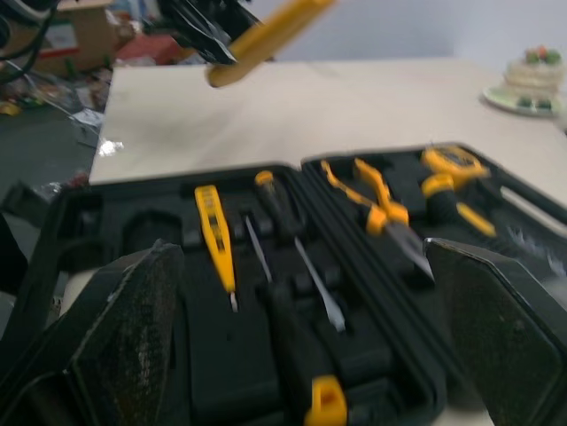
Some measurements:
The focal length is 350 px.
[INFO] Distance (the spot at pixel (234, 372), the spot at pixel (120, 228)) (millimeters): 137
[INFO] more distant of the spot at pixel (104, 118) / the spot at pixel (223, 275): spot at pixel (104, 118)
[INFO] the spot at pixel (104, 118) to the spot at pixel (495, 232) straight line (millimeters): 454
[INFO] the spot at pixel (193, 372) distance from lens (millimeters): 161
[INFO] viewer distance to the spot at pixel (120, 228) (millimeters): 244
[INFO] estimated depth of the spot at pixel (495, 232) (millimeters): 240
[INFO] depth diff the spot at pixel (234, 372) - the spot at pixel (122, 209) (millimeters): -100
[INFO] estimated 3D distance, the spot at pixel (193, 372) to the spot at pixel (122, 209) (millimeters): 150
